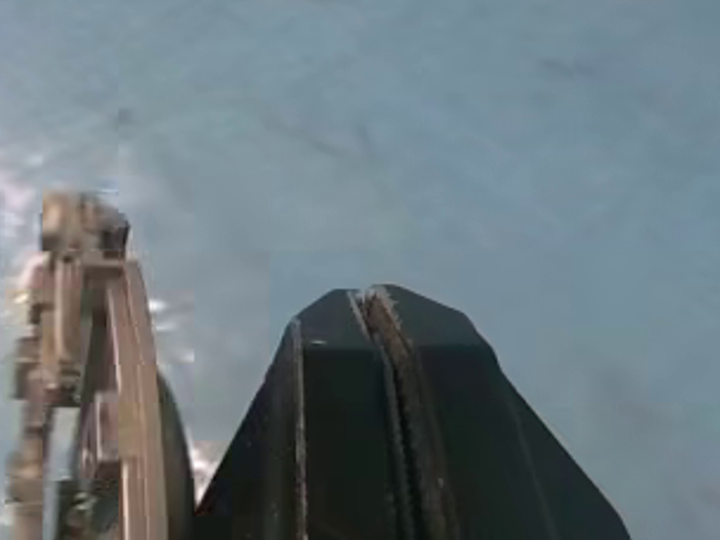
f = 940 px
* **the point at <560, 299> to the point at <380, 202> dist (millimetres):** 49
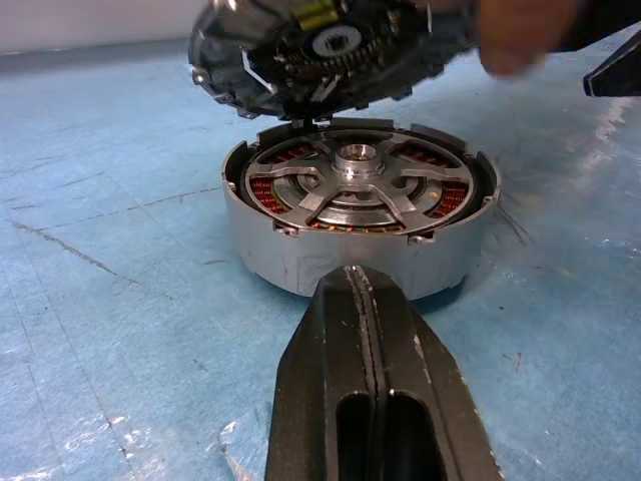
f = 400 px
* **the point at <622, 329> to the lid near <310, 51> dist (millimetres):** 128
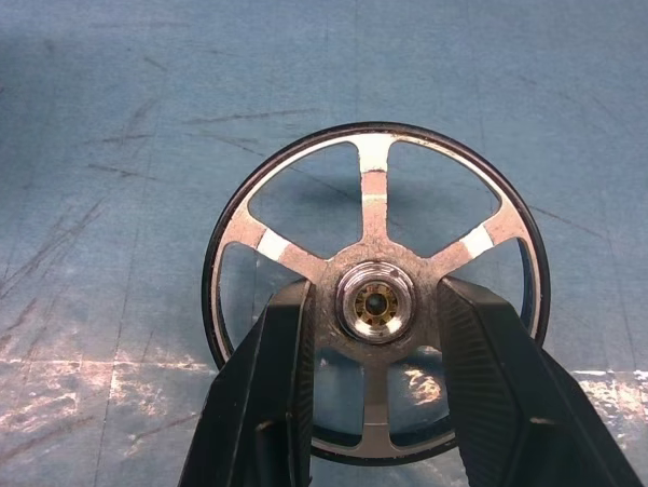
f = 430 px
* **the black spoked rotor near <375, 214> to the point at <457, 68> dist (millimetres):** 99
